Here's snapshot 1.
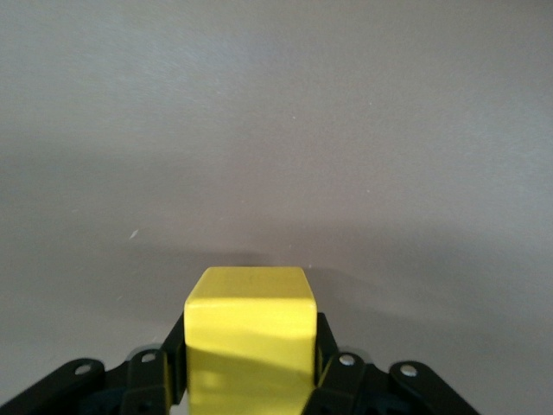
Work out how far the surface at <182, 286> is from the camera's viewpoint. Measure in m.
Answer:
0.209m
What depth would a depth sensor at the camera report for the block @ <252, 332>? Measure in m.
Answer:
0.128m
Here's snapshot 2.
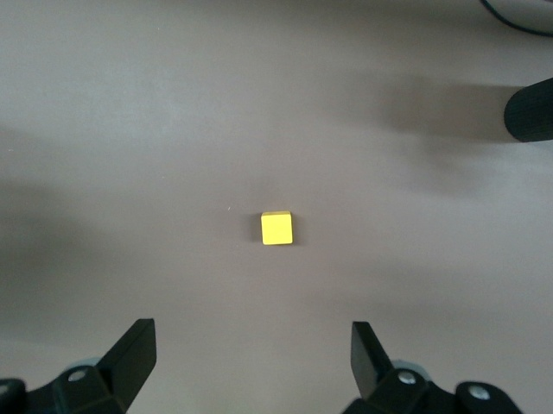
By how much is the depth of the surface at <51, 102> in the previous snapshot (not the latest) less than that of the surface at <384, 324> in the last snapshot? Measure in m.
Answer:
0.430m
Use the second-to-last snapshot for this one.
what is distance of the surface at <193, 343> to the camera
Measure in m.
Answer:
0.127m
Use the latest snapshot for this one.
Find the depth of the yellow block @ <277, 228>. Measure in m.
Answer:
0.562m
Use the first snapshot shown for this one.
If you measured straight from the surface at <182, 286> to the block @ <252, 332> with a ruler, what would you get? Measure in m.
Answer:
0.096m
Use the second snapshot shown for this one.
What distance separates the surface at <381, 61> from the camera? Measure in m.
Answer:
0.571m
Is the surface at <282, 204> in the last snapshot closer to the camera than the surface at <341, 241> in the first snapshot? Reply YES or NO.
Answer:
NO
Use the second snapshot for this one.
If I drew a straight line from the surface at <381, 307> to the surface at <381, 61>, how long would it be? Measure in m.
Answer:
0.441m
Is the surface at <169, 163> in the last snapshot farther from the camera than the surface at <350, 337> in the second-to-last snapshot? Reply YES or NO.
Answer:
YES
